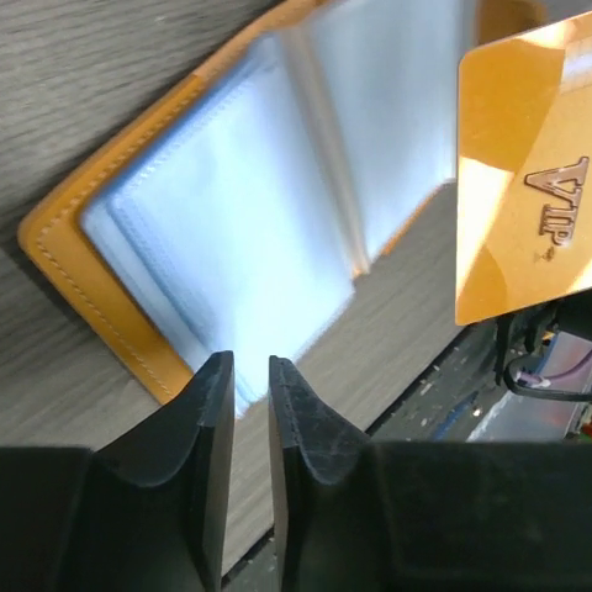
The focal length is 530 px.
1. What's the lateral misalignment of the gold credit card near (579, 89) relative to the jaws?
Something like 2.8 in right.
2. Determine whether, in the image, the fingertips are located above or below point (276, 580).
The fingertips appear above point (276, 580) in the image.
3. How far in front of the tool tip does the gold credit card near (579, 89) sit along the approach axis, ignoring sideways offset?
I'd say 0.9 in.
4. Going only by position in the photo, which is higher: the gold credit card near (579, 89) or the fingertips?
In the photo, the gold credit card near (579, 89) appears higher than the fingertips.
